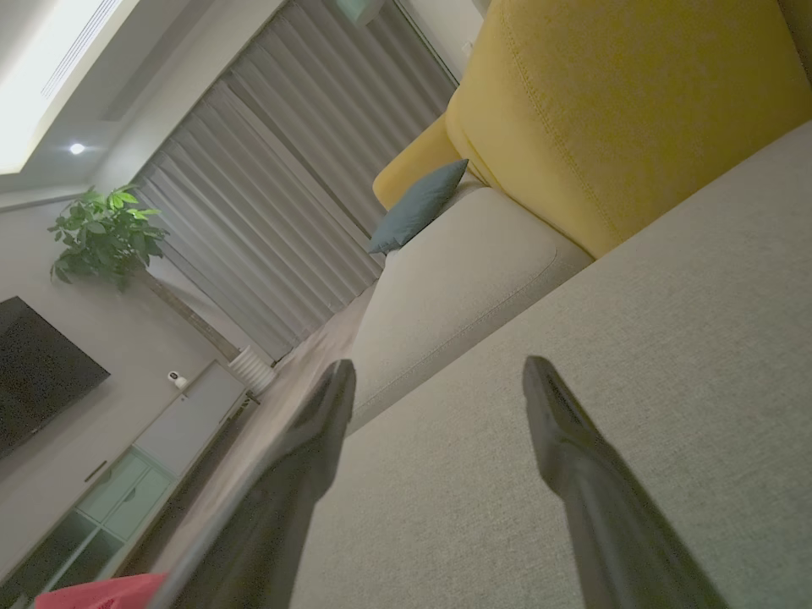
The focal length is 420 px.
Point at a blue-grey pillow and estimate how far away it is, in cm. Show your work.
Position in the image: (412, 214)
Opposite edges: (376, 252), (461, 160)
Apparent size = √((461 − 376)² + (252 − 160)²) = 125 px
True size ≈ 52.9 cm
Depth = focal length × true size ÷ apparent size = 420 × 52.9 ÷ 125 = 177.7 cm
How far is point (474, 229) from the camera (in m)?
1.06
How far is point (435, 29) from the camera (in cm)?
249.9
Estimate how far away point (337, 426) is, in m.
0.09
